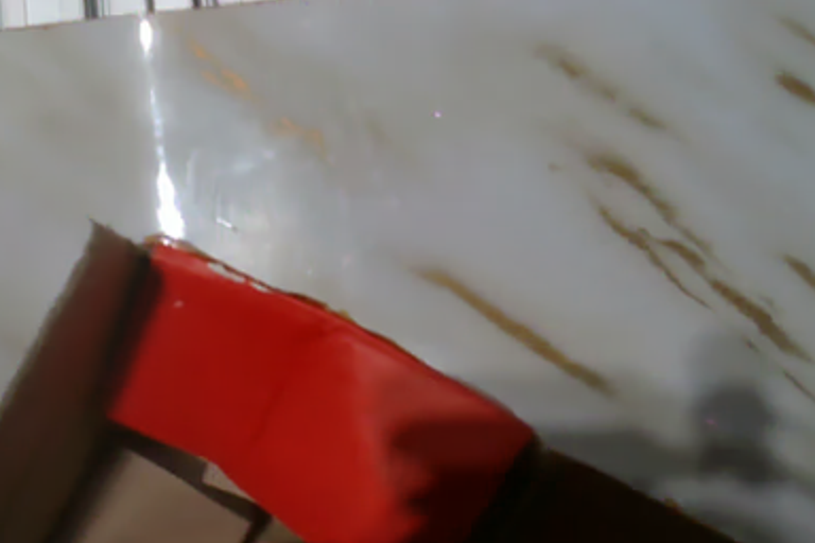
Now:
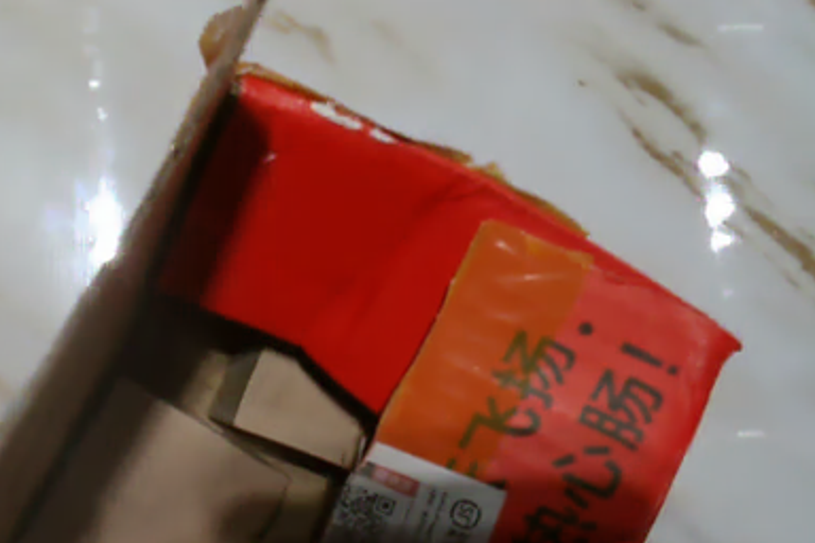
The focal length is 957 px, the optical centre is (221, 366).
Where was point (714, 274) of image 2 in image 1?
[676, 338]
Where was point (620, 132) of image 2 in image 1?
[588, 211]
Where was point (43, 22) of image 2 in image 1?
[82, 133]
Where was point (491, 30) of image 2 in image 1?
[469, 124]
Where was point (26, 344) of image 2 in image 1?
hidden
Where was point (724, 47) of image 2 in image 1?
[691, 130]
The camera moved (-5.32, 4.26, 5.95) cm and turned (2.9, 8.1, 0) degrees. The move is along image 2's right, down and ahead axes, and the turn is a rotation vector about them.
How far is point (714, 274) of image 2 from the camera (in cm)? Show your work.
Match in image 1: (676, 338)
Lens distortion: small
With the camera's turn undone = (676, 338) rotated by (-2.9, -8.1, 0) degrees = (520, 387)
Disparity in x = 520 - 714 = -194 px
Pixels from centre = 520 - 221 = 299 px
Depth = (focal length * move right - pixels from centre * move ahead) / disparity = (957 * (-5.32) - 299 * 5.95) / (-194) = (-5091.24 - 1779.05) / (-194) = -6870.29 / (-194) = 35.4 cm
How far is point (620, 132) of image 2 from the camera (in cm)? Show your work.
Match in image 1: (588, 211)
Lens distortion: small
With the camera's turn undone = (588, 211) rotated by (-2.9, -8.1, 0) degrees = (438, 266)
Disparity in x = 438 - 620 = -182 px
Pixels from centre = 438 - 221 = 217 px
Depth = (focal length * move right - pixels from centre * move ahead) / disparity = (957 * (-5.32) - 217 * 5.95) / (-182) = (-5091.24 - 1291.15) / (-182) = -6382.39 / (-182) = 35.1 cm
